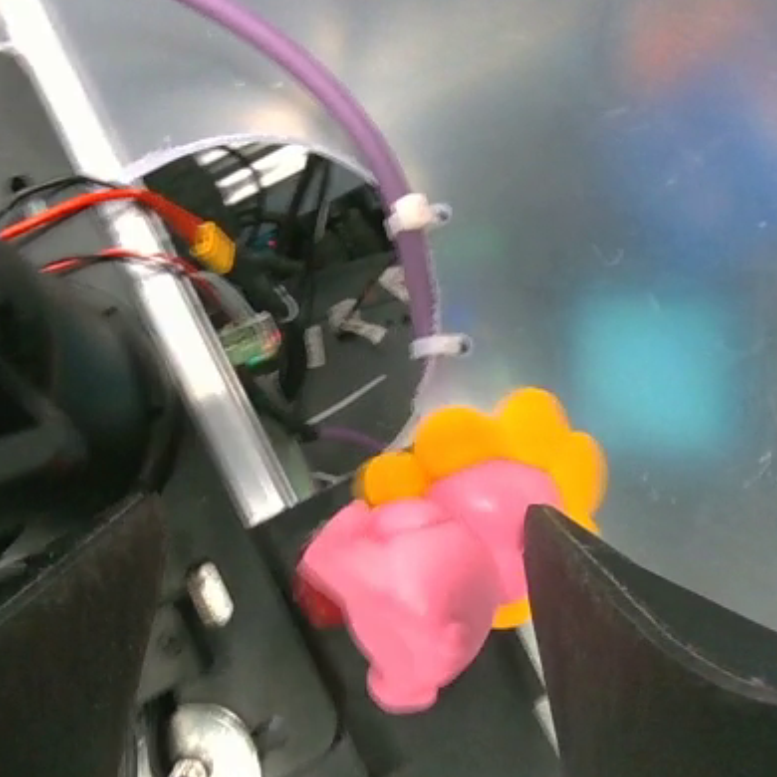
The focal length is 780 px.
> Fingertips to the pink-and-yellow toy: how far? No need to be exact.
18 millimeters.
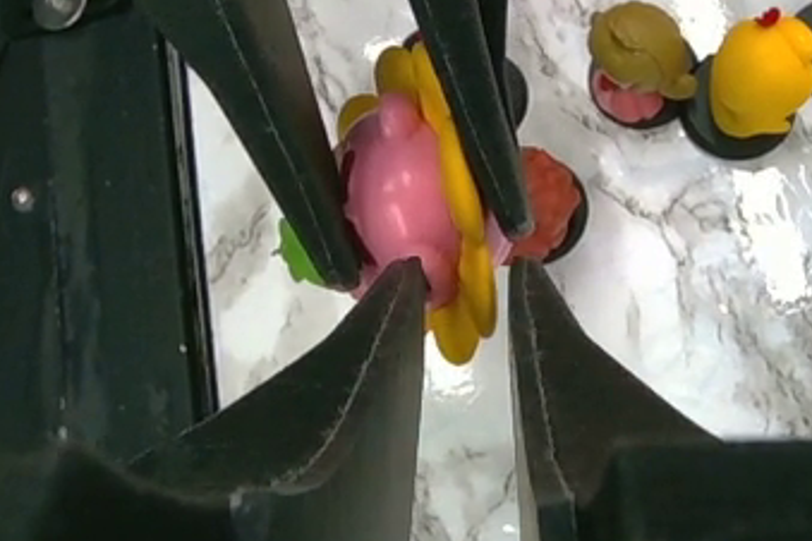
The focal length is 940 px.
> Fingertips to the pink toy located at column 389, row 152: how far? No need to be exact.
24 millimeters.
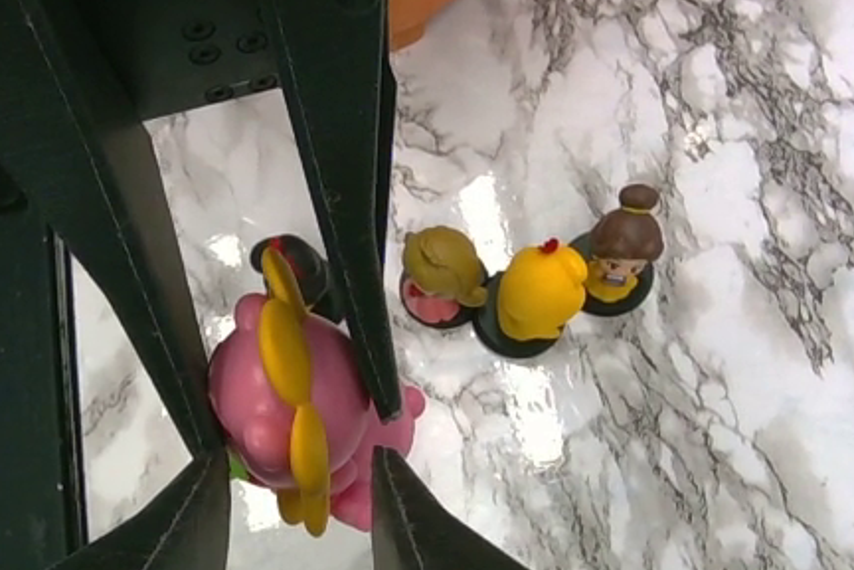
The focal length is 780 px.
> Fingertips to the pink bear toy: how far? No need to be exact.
14 millimeters.
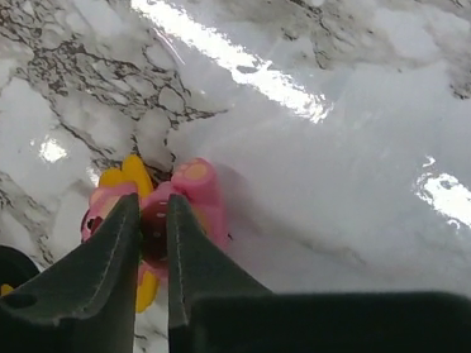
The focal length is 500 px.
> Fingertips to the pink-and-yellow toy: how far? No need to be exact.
21 millimeters.
